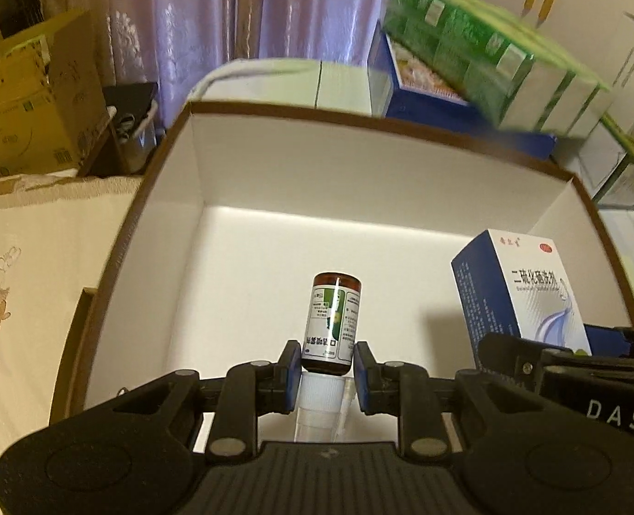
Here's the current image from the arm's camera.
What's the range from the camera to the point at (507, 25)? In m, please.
0.278m
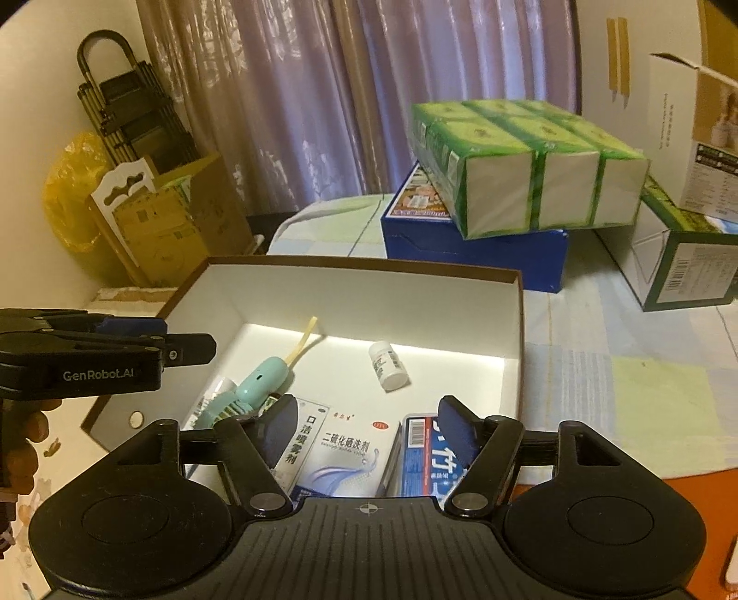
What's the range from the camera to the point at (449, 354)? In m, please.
0.326m
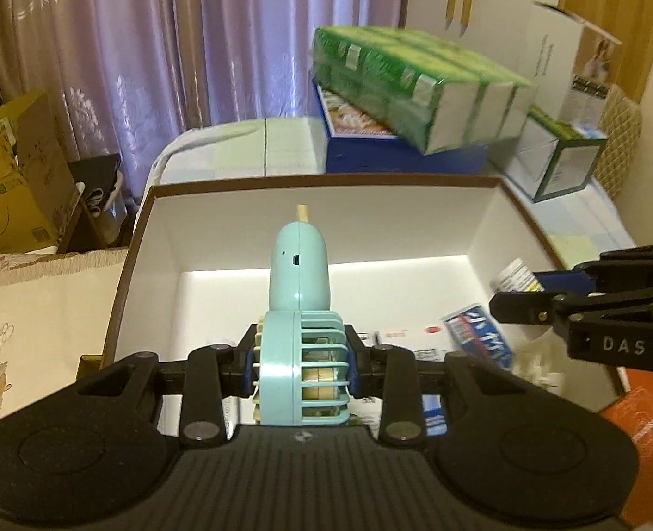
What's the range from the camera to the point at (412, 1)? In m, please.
0.948m
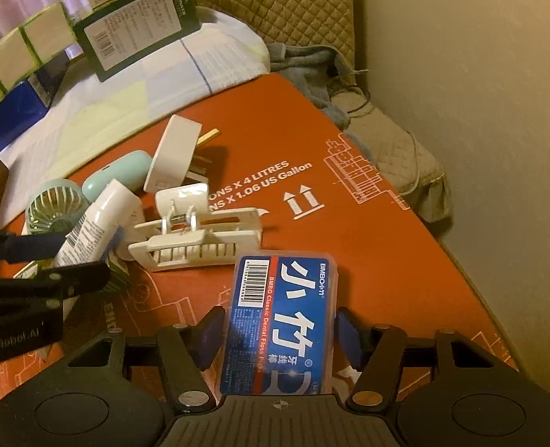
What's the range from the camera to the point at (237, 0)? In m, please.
0.493m
